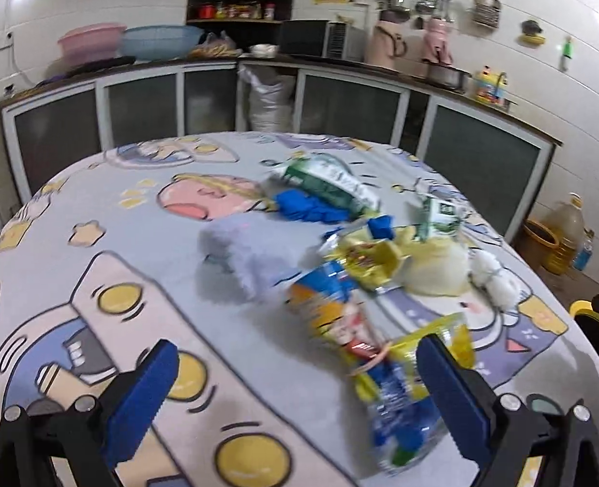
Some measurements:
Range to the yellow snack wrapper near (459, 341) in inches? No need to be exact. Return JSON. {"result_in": 8}
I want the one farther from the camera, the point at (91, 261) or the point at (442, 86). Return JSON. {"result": "point at (442, 86)"}
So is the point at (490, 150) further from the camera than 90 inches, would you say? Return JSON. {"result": false}
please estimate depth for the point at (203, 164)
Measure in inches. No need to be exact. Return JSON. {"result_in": 20}
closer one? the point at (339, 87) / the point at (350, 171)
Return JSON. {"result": "point at (350, 171)"}
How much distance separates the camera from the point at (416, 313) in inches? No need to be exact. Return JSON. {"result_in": 11}
